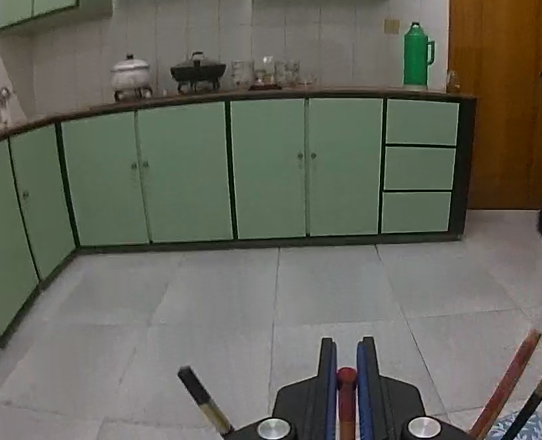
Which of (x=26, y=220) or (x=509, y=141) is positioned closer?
(x=26, y=220)

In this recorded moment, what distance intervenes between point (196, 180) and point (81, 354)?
0.998 m

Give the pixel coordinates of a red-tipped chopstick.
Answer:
[346,430]

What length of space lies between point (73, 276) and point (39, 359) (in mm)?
673

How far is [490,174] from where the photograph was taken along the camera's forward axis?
94.92 inches

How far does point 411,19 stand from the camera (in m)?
2.112

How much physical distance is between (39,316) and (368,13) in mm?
2335

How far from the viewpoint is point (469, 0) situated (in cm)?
202.7

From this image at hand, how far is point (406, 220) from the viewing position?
198.5cm

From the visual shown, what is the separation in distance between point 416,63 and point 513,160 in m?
1.165

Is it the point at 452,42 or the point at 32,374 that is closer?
the point at 32,374

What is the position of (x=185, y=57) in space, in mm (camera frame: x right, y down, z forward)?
(-541, -971, 2276)

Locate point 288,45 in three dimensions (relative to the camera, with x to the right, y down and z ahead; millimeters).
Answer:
(73, -1019, 2229)

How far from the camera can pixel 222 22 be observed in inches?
86.40

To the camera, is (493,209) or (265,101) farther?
(493,209)

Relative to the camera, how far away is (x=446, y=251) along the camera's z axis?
75.32 inches

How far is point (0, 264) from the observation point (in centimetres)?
140.8

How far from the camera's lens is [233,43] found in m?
2.239
